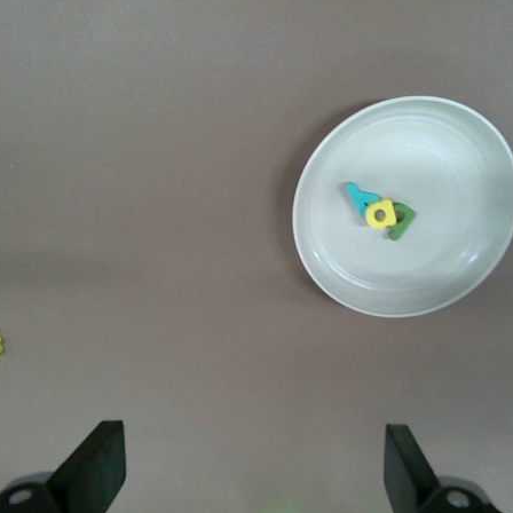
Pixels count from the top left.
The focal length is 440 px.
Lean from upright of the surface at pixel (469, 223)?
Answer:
75 deg
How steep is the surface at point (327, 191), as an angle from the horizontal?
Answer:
10 deg
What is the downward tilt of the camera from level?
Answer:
68 deg
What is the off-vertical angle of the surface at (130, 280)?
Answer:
90 deg
